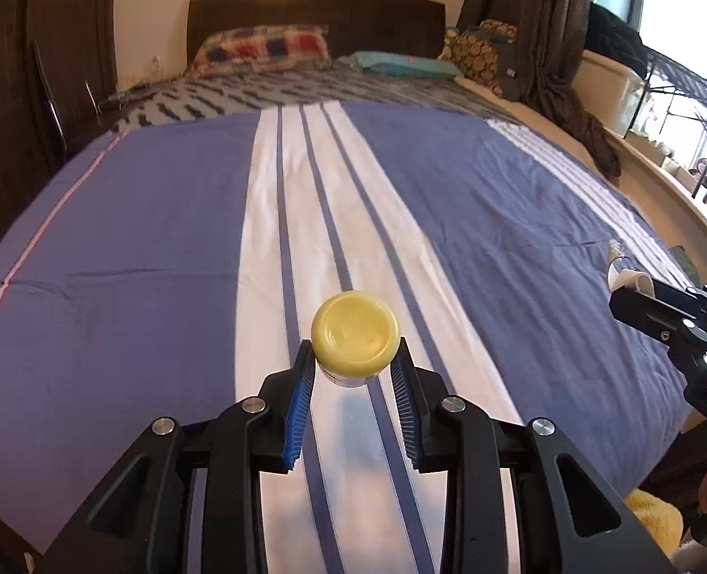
Comparing the surface at <447, 53> and the surface at <363, 312>, the smaller distance from the camera belongs to the surface at <363, 312>.
The distance from the camera to the surface at <282, 15> is 1096 millimeters.
From the lens, the surface at <257, 237> is about 316 millimeters away.
Measured from the camera, the surface at <597, 179> sits behind the surface at <108, 281> by 358 millimeters.
